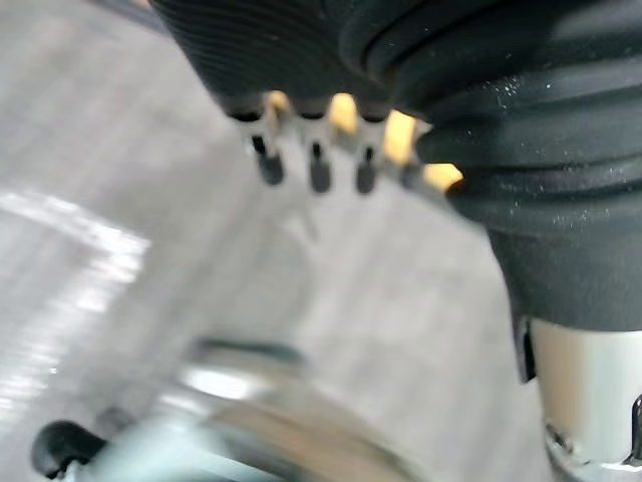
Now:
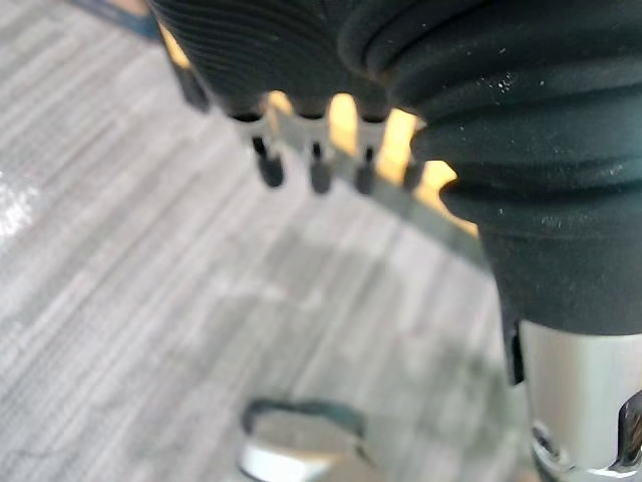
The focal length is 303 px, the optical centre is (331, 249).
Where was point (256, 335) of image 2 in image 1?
[343, 351]
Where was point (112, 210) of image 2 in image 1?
[202, 248]
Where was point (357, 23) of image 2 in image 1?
on the gripper
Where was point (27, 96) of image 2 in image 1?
[89, 133]
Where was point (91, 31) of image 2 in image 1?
[135, 47]
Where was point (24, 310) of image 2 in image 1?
[147, 349]
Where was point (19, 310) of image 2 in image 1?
[143, 350]
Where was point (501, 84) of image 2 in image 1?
on the gripper
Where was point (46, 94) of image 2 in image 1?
[109, 130]
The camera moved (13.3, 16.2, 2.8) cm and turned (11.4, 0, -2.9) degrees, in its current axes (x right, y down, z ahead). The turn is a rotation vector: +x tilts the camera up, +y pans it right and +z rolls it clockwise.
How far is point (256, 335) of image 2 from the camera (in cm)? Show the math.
In image 1: (343, 351)
Lens distortion: small
Without the rotation = (343, 351) rotated by (-11.4, 0, 2.9) degrees = (337, 424)
Parallax in y = 424 − 335 = 89 px
Pixels from centre = 424 − 249 = 175 px
Depth = (focal length × move down − pixels from centre × move ahead) ÷ parallax = (303 × 16.2 − 175 × 2.8) ÷ 89 = (4908.6 − 490) ÷ 89 = 4418.6 ÷ 89 = 49.6 cm
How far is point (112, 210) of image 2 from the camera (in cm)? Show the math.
In image 1: (202, 248)
Lens distortion: small
Without the rotation = (202, 248) rotated by (-11.4, 0, 2.9) degrees = (198, 302)
Parallax in y = 302 − 210 = 92 px
Pixels from centre = 302 − 249 = 53 px
Depth = (focal length × move down − pixels from centre × move ahead) ÷ parallax = (303 × 16.2 − 53 × 2.8) ÷ 92 = (4908.6 − 148.4) ÷ 92 = 4760.2 ÷ 92 = 51.7 cm
